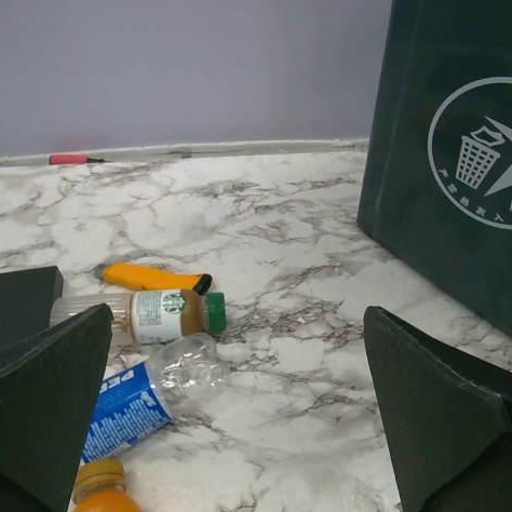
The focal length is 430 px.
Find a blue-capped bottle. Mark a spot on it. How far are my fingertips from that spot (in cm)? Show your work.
Where the fingertips would meet: at (237, 316), depth ≈ 14.9 cm
Blue-capped bottle: at (140, 398), depth ≈ 35.4 cm
Forward = object depth - fingertip depth = 35.4 - 14.9 = 20.5 cm
Right of the fingertips ≈ -9.0 cm
Down from the fingertips ≈ 9.5 cm
Total distance = √(forward² + right² + down²) = √(20.5² + (-9.0)² + 9.5²) = 24.3 cm
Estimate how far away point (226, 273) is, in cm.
50.7
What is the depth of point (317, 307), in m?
0.478
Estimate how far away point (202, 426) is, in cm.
39.1
